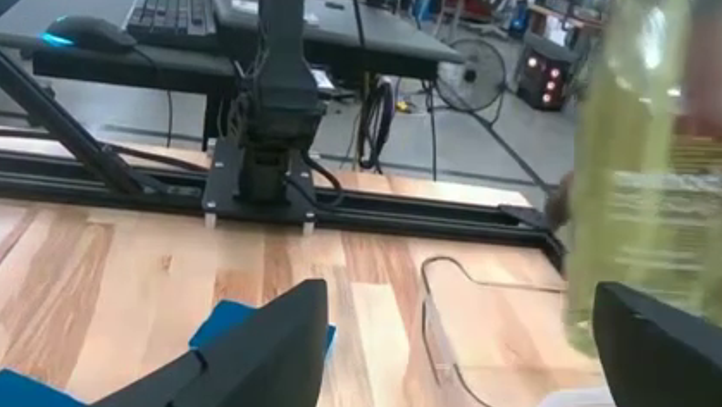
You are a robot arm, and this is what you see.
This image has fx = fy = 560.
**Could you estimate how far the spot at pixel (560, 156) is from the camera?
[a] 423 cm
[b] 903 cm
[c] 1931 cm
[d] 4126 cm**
a

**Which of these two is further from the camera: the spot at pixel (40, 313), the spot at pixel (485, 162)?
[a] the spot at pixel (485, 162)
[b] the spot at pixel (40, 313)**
a

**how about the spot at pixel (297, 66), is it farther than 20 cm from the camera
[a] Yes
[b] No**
a

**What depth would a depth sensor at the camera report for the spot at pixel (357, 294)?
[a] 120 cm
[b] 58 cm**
b

